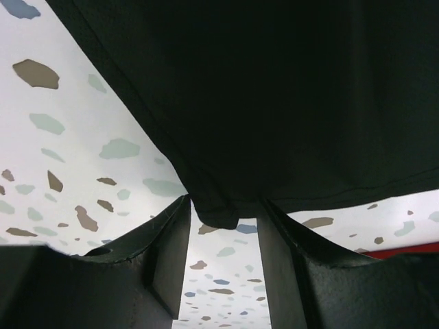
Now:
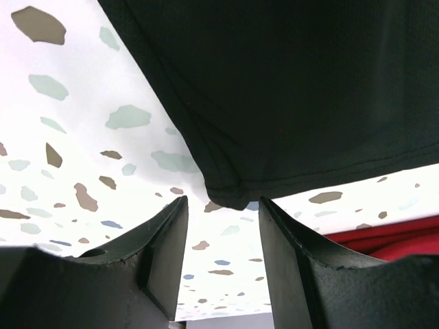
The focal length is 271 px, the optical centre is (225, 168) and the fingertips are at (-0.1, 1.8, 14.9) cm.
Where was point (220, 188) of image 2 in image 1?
[210, 210]
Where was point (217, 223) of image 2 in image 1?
[212, 245]
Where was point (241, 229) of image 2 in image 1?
[237, 251]
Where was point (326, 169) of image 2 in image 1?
[314, 196]
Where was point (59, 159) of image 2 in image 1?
[60, 184]
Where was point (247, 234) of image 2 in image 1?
[242, 255]
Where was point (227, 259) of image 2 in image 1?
[226, 279]
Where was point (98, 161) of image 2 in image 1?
[95, 186]
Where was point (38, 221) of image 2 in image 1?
[44, 239]
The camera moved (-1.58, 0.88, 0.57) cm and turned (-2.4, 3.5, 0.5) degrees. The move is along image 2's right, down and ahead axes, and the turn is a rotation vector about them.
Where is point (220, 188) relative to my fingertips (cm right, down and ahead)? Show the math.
Same point in image 1: (210, 210)
Lens distortion: small
Without the rotation = (210, 210) rotated by (2.4, -3.5, -0.5) degrees = (194, 199)
Parallax in x = 194 - 220 = -26 px
Pixels from centre = 194 - 225 = -31 px
Depth = (focal length · move right - pixels from centre · move ahead) / parallax = (271 · (-1.58) - (-31) · 0.57) / (-26) = (-428.18 - (-17.67)) / (-26) = -410.51 / (-26) = 15.8 cm
Right of the camera = (x - centre x) · depth / focal length = (220 - 225) · 15.8 / 271 = -0.3 cm
Down from the camera = (y - centre y) · depth / focal length = (188 - 168) · 15.8 / 271 = 1.2 cm
From the fingertips = (right, down, depth) - fingertips = (-0.3, 1.2, 15.8) - (-0.1, 1.8, 14.9) = (-0.2, -0.6, 0.9) cm
Would the fingertips close on that exact spot? maybe
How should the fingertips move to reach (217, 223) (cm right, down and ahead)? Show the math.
Same point in image 1: (212, 245)
Lens distortion: small
Without the rotation = (212, 245) rotated by (2.4, -3.5, -0.5) degrees = (196, 233)
Parallax in x = 196 - 217 = -21 px
Pixels from centre = 196 - 225 = -29 px
Depth = (focal length · move right - pixels from centre · move ahead) / parallax = (271 · (-1.58) - (-29) · 0.57) / (-21) = (-428.18 - (-16.53)) / (-21) = -411.65 / (-21) = 19.6 cm
Right of the camera = (x - centre x) · depth / focal length = (217 - 225) · 19.6 / 271 = -0.6 cm
Down from the camera = (y - centre y) · depth / focal length = (223 - 168) · 19.6 / 271 = 4.0 cm
From the fingertips = (right, down, depth) - fingertips = (-0.6, 4.0, 19.6) - (-0.1, 1.8, 14.9) = (-0.5, 2.2, 4.7) cm
Would the fingertips close on that exact spot? no
